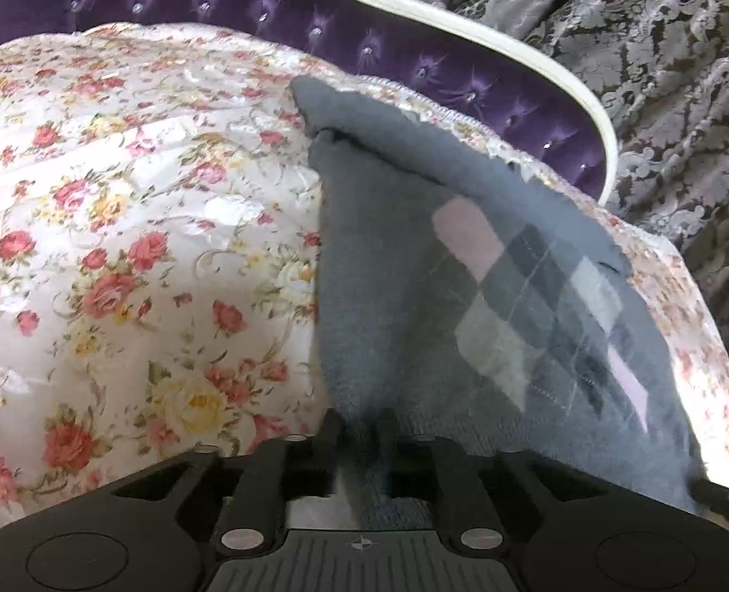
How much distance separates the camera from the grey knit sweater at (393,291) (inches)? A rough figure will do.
8 in, roughly.

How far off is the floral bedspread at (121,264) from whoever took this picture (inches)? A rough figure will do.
About 7 in.

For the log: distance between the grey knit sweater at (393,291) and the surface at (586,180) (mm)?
It comes to 724 mm.

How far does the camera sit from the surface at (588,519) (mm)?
Its depth is about 58 mm.

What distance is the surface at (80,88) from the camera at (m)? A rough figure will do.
Its depth is about 0.24 m.

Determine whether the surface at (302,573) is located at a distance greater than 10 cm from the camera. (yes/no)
no

